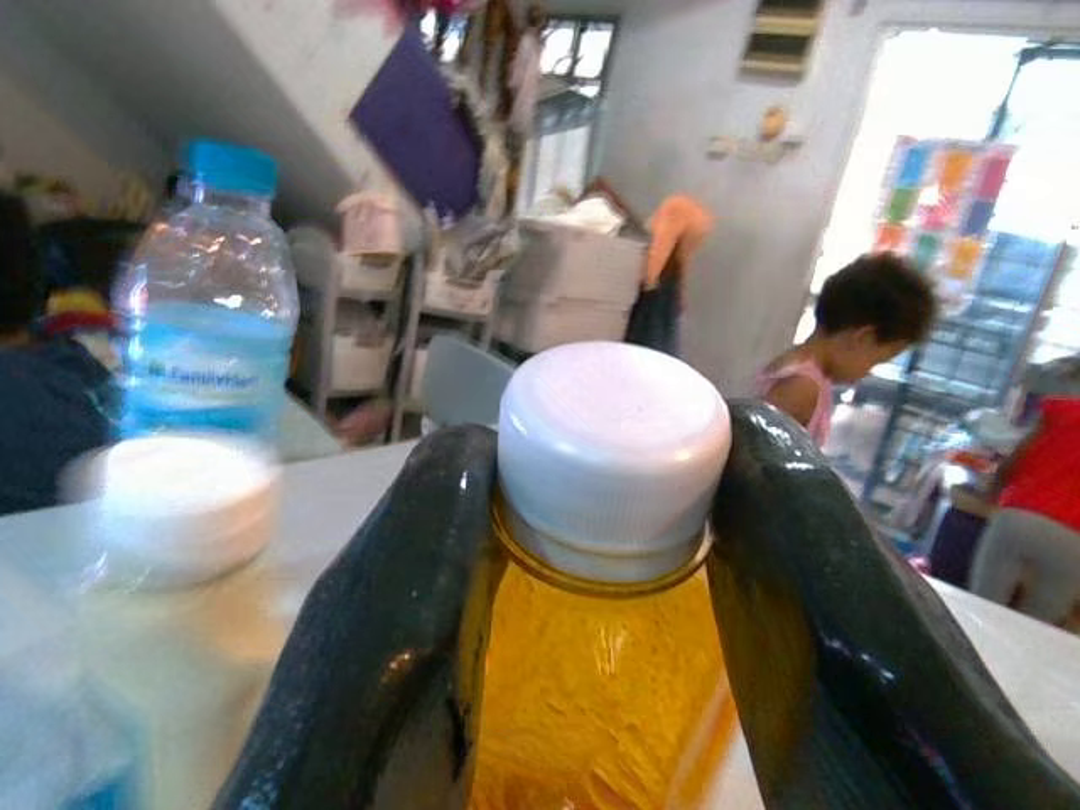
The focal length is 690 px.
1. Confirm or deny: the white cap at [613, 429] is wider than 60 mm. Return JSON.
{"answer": false}
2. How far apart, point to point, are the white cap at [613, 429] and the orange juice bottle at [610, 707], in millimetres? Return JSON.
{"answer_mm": 44}
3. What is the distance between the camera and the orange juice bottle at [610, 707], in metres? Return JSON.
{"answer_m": 0.097}
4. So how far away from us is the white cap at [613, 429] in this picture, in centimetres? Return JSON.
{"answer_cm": 7.8}
